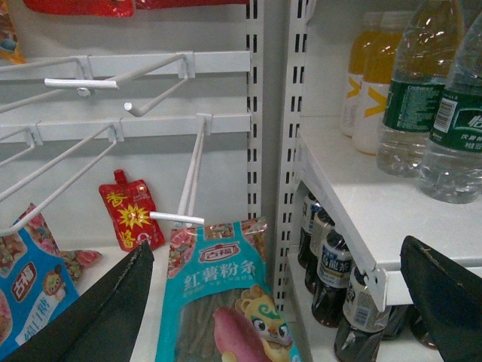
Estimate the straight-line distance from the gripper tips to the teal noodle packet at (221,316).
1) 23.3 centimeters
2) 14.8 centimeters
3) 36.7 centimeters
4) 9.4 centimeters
3
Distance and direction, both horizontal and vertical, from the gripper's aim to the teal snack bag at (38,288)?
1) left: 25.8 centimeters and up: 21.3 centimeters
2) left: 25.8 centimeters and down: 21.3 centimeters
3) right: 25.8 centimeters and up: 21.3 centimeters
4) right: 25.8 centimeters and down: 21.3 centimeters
2
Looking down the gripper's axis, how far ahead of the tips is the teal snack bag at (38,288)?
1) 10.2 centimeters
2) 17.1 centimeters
2
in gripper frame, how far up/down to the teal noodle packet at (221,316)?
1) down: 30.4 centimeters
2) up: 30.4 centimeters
1
